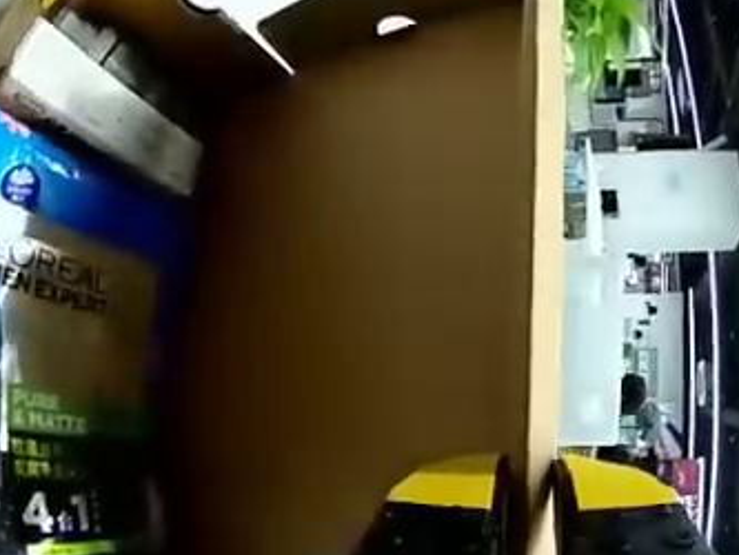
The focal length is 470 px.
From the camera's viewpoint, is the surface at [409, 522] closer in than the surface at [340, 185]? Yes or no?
Yes
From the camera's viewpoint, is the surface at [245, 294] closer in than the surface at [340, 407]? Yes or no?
No
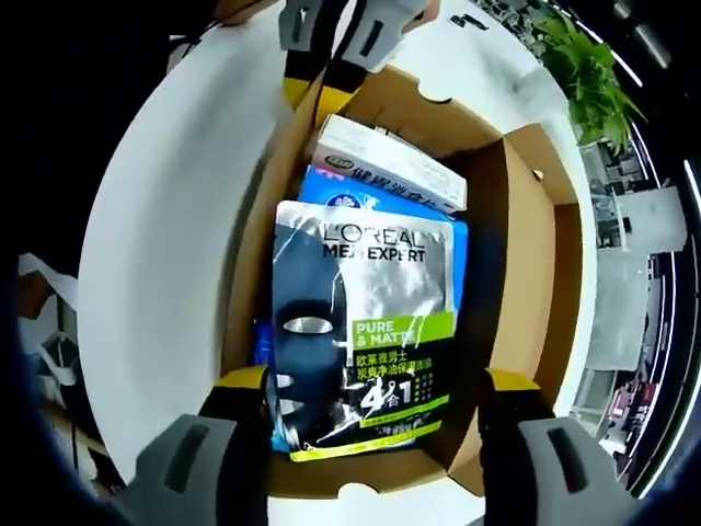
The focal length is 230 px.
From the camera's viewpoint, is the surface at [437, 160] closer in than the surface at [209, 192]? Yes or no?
No
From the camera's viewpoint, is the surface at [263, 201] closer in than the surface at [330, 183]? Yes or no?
Yes
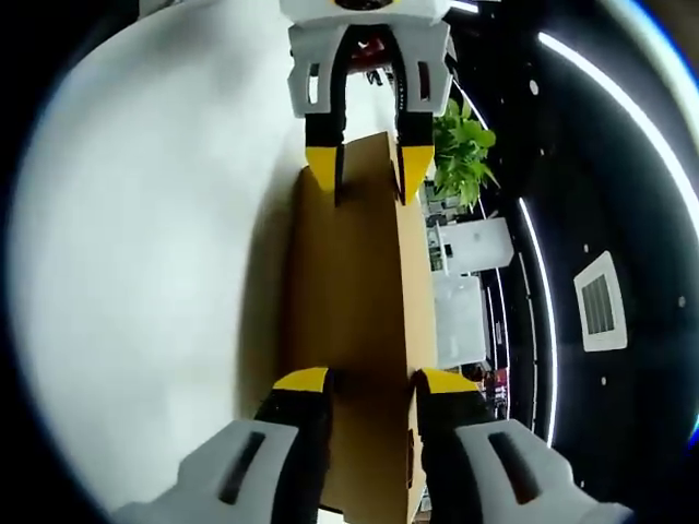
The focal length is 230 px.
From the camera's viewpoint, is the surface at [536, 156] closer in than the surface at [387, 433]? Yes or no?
No
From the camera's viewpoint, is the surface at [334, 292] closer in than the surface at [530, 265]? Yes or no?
Yes
